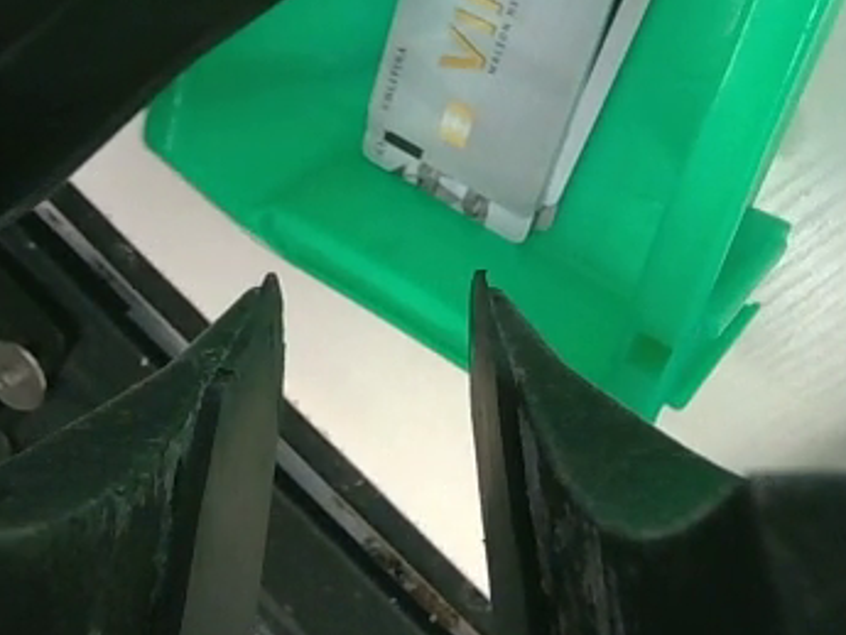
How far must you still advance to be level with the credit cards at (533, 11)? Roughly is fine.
4 in
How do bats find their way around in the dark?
Most bats make high-pitched sounds and listen for the echoes.
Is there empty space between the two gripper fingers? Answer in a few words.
Yes, nothing is gripped
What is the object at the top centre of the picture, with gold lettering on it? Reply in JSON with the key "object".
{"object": "grey card"}
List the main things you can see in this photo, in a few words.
Green plastic bin, cards, black gripper fingers, pale tabletop
